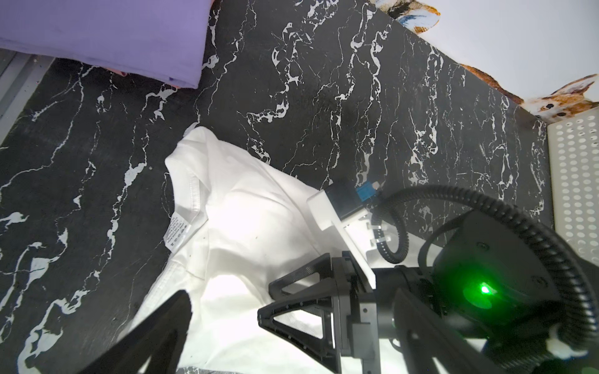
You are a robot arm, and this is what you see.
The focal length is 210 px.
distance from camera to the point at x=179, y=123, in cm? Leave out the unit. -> 25.1
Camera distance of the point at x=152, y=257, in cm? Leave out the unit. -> 22.4
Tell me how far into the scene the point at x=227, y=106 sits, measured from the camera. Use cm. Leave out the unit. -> 27.2
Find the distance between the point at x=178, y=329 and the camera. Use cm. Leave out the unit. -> 8.6
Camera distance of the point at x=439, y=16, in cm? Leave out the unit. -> 40.0
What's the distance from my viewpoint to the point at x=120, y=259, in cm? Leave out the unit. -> 21.5
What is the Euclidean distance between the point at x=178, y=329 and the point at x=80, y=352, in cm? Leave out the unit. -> 20.9
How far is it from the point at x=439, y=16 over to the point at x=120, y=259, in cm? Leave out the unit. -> 61.8
